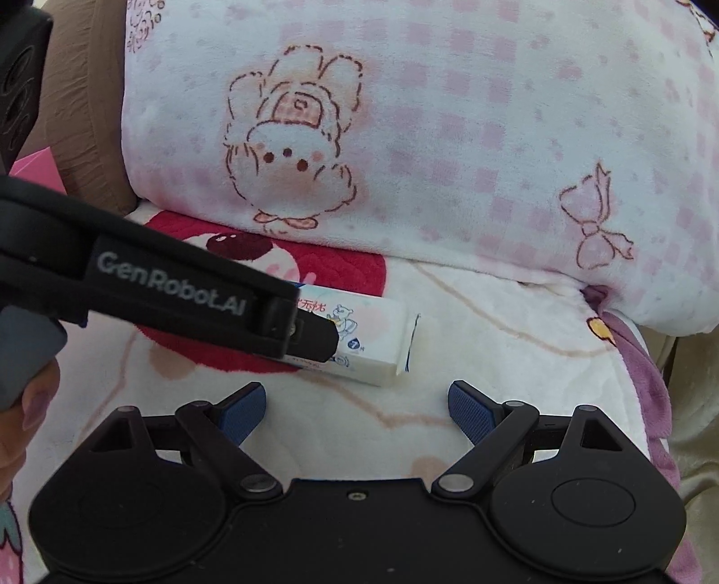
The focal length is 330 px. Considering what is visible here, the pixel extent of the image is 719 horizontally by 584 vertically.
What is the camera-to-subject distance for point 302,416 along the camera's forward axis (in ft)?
0.50

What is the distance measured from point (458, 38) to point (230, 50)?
14.8 centimetres

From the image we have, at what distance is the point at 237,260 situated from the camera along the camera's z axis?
22.6 centimetres

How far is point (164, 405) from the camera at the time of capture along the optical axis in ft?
0.49

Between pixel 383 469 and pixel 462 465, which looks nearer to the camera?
pixel 462 465

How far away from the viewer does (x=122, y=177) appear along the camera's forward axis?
0.868 feet

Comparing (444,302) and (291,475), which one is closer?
(291,475)

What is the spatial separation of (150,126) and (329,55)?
0.522ft

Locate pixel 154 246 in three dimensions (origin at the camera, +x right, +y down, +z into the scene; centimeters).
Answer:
(-3.7, -1.2, 5.4)

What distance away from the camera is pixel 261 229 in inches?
9.49

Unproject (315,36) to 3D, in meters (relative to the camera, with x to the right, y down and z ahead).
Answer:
(-0.025, -0.171, 0.155)

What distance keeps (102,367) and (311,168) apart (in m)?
0.19

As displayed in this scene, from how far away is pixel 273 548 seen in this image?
0.134 feet

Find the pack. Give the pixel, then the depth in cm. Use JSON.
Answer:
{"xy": [373, 346], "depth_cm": 15.8}

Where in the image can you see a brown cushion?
[86, 112]

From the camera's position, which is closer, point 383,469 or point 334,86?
point 383,469

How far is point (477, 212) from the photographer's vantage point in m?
0.20

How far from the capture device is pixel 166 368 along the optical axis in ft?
0.54

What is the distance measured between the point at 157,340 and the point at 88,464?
14.3 cm
